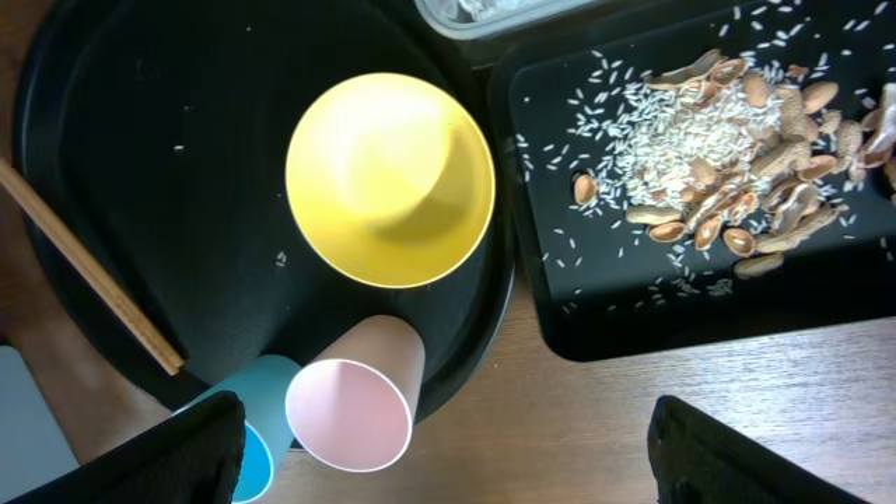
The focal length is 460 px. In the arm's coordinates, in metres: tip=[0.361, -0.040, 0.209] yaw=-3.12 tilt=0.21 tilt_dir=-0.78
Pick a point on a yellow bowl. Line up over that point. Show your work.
Yellow bowl: at (389, 172)
Going straight down, the gripper lands at: (491, 224)
Offset right in the picture ~ -0.067 m
Offset up in the picture ~ 0.027 m
Picture right, in the arm's axes = (cos(yaw), sin(yaw)) = (cos(-3.12), sin(-3.12)) = (-1.000, -0.022)
Picture up, in the arm's axes = (-sin(yaw), cos(yaw)) = (0.022, -1.000)
Move = offset right * picture right + offset up * picture up = -0.067 * (-1.000, -0.022) + 0.027 * (0.022, -1.000) = (0.068, -0.026) m
New position = tip + move = (0.361, -0.040) + (0.068, -0.026) = (0.429, -0.066) m
Distance to move = sqrt(0.068**2 + (-0.026)**2) = 0.073 m
Lined up already (within 0.02 m)? 0.073 >= 0.02, so no
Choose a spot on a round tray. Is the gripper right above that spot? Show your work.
Round tray: at (170, 86)
Going straight down, the gripper lands at: (491, 224)
Offset right in the picture ~ -0.222 m
Offset up in the picture ~ 0.084 m
Picture right, in the arm's axes = (cos(yaw), sin(yaw)) = (cos(-3.12), sin(-3.12)) = (-1.000, -0.022)
Picture up, in the arm's axes = (-sin(yaw), cos(yaw)) = (0.022, -1.000)
Move = offset right * picture right + offset up * picture up = -0.222 * (-1.000, -0.022) + 0.084 * (0.022, -1.000) = (0.224, -0.079) m
New position = tip + move = (0.361, -0.040) + (0.224, -0.079) = (0.585, -0.119) m
Distance to move = sqrt(0.224**2 + (-0.079)**2) = 0.238 m
Lined up (within 0.02 m)? 0.238 >= 0.02, so no
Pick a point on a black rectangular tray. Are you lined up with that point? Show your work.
Black rectangular tray: at (829, 289)
Going straight down, the gripper lands at: (491, 224)
Offset right in the picture ~ 0.204 m
Offset up in the picture ~ -0.036 m
Picture right, in the arm's axes = (cos(yaw), sin(yaw)) = (cos(-3.12), sin(-3.12)) = (-1.000, -0.022)
Picture up, in the arm's axes = (-sin(yaw), cos(yaw)) = (0.022, -1.000)
Move = offset right * picture right + offset up * picture up = 0.204 * (-1.000, -0.022) + (-0.036) * (0.022, -1.000) = (-0.205, 0.032) m
New position = tip + move = (0.361, -0.040) + (-0.205, 0.032) = (0.156, -0.008) m
Distance to move = sqrt((-0.205)**2 + 0.032**2) = 0.207 m
Lined up (within 0.02 m)? 0.207 >= 0.02, so no
